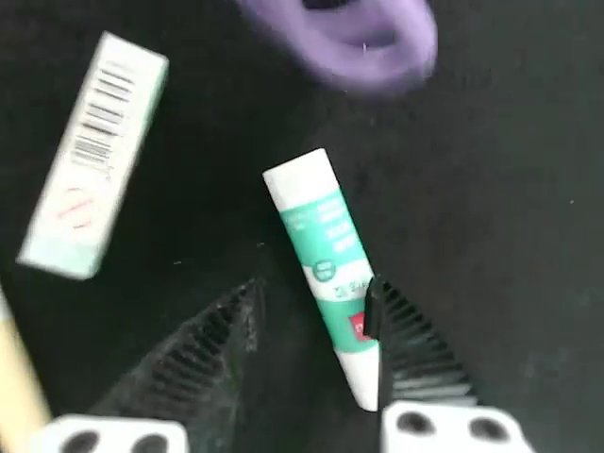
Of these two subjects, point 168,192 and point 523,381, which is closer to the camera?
point 168,192

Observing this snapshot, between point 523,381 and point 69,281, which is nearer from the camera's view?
point 69,281

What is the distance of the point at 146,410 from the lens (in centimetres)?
8.1

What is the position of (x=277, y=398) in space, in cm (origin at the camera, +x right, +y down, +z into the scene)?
(-0.7, 6.1, 14.9)

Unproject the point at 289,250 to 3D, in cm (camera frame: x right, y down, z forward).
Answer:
(-0.3, 0.9, 14.6)

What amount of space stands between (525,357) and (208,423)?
0.147m

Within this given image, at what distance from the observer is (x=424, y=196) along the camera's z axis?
0.520ft

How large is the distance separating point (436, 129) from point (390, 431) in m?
0.116

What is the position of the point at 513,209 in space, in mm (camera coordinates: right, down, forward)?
(86, -5, 171)

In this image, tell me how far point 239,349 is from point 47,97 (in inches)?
3.46

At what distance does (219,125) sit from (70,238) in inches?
2.14

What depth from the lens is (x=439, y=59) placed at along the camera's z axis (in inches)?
6.17

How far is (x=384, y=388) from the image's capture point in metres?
0.087

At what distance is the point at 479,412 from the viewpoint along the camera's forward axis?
0.076 meters

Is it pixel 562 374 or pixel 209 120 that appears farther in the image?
pixel 562 374

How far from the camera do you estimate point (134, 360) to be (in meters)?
0.134

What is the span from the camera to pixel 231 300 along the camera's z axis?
0.117 meters

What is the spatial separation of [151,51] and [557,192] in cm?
16.3

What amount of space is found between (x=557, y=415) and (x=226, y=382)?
0.537ft

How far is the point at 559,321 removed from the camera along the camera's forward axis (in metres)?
0.182

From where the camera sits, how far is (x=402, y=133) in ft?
0.506
